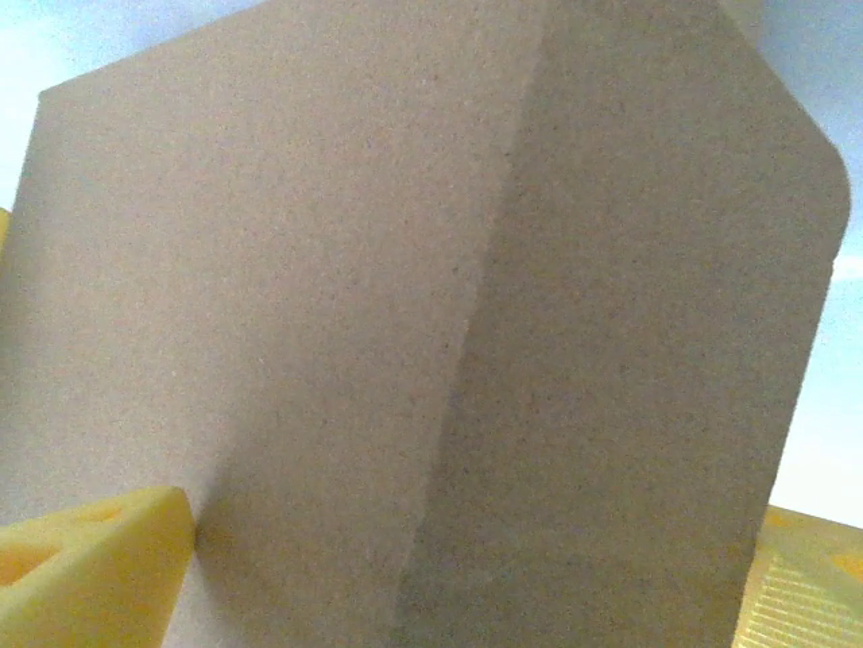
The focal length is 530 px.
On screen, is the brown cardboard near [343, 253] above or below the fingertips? above
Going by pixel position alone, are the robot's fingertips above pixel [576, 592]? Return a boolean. true
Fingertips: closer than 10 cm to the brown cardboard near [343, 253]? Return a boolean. true
